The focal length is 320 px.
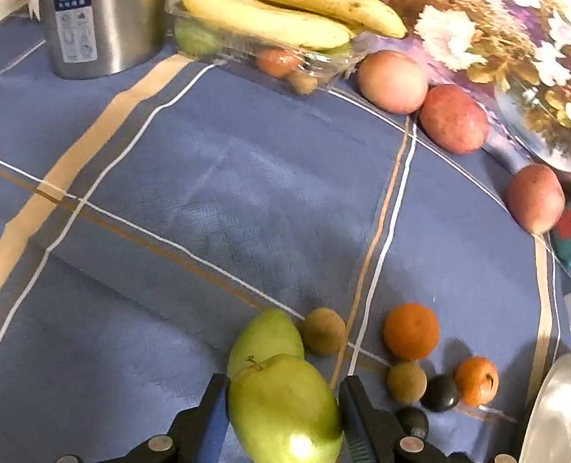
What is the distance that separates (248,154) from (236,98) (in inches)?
2.66

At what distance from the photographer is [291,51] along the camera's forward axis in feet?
0.798

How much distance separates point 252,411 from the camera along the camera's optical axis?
90 mm

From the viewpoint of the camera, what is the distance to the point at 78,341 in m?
0.144

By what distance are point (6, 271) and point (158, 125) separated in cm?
15.1

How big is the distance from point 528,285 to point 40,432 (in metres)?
0.418

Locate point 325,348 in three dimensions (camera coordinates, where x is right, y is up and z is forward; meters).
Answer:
(0.022, -0.064, 0.169)

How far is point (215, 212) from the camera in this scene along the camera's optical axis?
20.3 cm

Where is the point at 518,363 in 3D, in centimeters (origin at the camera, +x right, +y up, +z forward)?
(21.0, -10.5, 21.5)

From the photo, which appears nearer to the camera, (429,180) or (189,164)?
(189,164)

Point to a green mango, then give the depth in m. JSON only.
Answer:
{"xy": [283, 421], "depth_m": 0.087}

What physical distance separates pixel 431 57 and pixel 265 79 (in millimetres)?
193

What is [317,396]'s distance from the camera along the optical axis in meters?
0.096

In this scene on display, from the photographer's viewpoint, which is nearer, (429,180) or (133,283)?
(133,283)

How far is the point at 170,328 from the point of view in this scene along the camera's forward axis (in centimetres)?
16.3

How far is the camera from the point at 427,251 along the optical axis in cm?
23.7

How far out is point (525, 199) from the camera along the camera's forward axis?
279 mm

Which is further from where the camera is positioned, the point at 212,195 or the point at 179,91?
the point at 179,91
